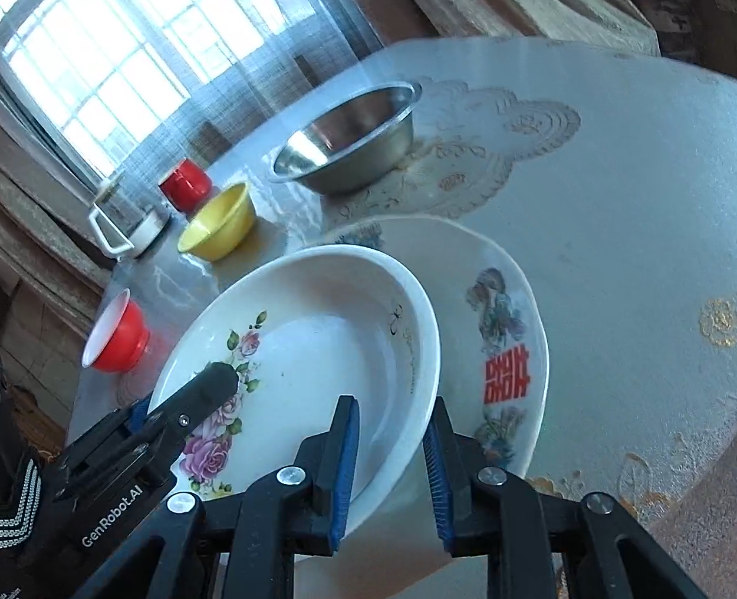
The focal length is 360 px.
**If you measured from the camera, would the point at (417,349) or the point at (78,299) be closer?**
the point at (417,349)

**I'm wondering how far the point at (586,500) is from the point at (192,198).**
706 mm

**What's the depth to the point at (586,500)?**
61 mm

